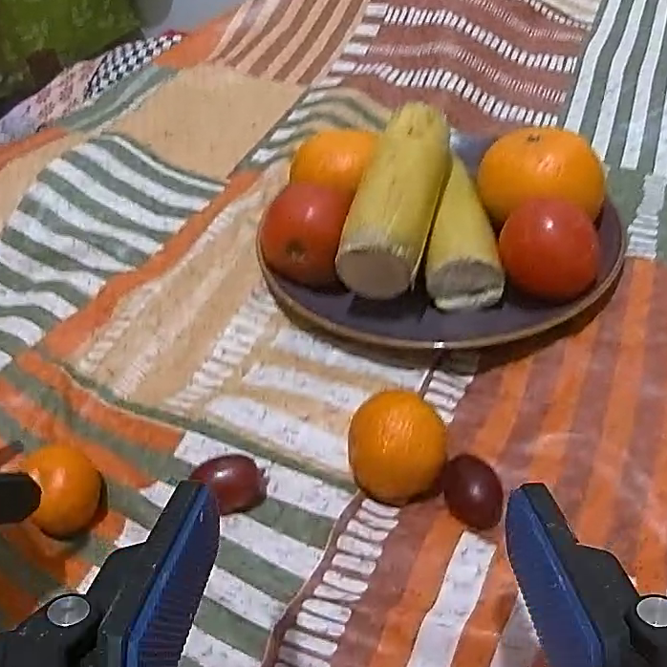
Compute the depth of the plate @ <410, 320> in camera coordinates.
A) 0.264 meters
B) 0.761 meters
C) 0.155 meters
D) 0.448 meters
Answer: A
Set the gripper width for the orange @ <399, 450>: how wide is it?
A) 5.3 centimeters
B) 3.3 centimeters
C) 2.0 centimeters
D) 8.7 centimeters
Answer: B
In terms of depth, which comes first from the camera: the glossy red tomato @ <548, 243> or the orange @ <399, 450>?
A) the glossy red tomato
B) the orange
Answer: B
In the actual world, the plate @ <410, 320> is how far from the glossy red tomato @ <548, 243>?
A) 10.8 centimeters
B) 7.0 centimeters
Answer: B
